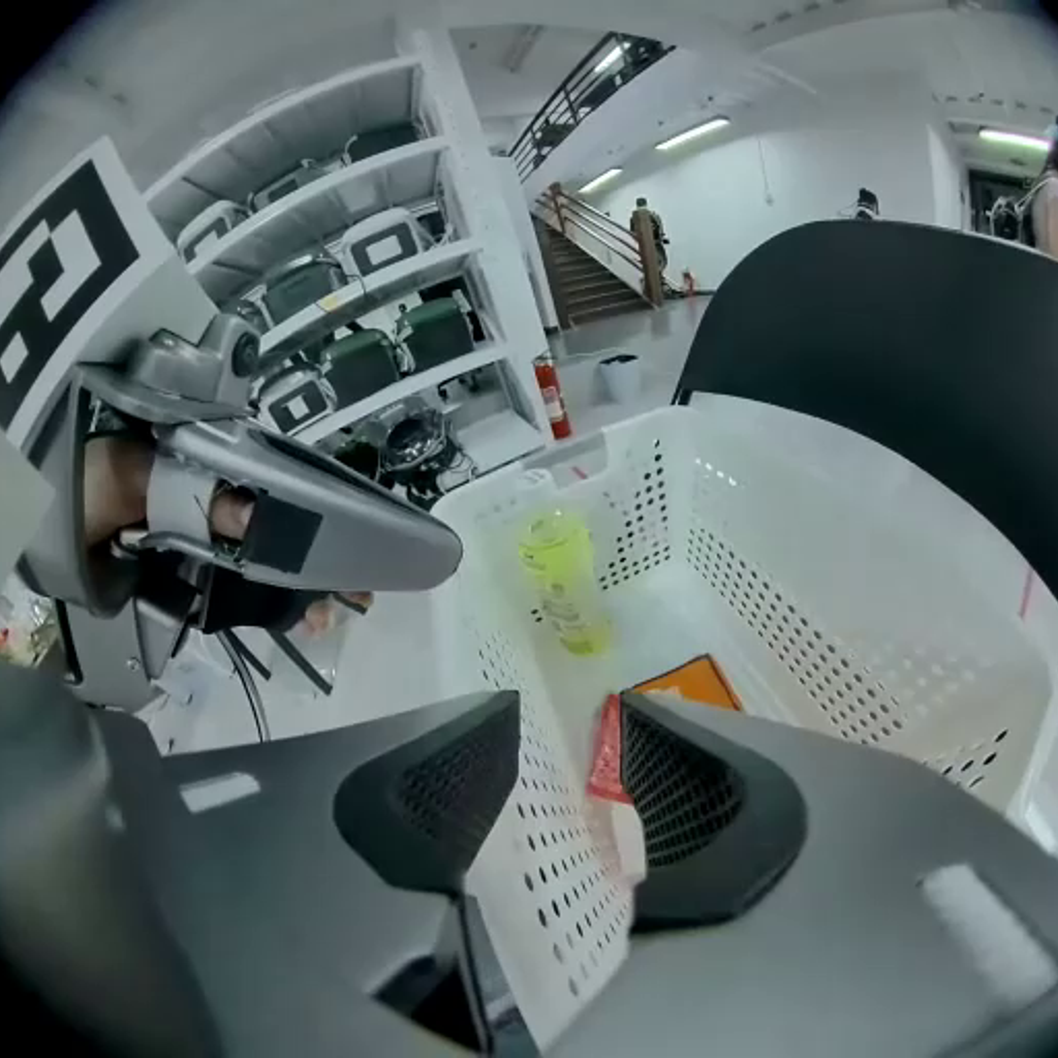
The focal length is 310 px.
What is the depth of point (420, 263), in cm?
81.2
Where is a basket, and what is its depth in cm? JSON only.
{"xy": [837, 623], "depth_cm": 18.5}
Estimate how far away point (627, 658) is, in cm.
33.2
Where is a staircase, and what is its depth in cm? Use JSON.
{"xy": [583, 284], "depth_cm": 344.8}
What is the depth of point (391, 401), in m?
1.065
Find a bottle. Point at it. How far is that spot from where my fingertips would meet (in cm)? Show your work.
Where the fingertips would meet: pixel (549, 686), depth: about 10.7 cm
Bottle: pixel (556, 538), depth: about 23.0 cm
Ahead = object depth - fingertip depth = 23.0 - 10.7 = 12.3 cm
Right of the fingertips: about -0.2 cm
Down from the fingertips: about -5.4 cm
Straight-line distance = sqrt(ahead^2 + right^2 + down^2) = sqrt(12.3^2 + (-0.2)^2 + (-5.4)^2) = 13.4 cm
